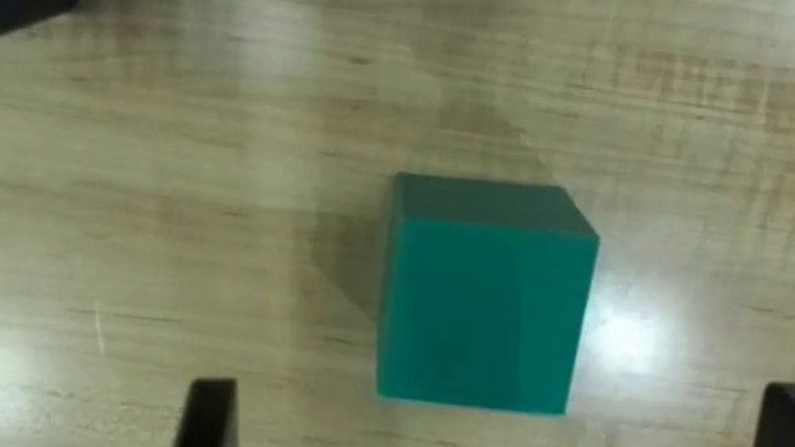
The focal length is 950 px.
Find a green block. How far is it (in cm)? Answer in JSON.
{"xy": [493, 242], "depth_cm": 20.9}
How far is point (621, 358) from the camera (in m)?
0.269
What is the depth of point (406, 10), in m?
0.236
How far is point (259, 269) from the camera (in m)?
0.261
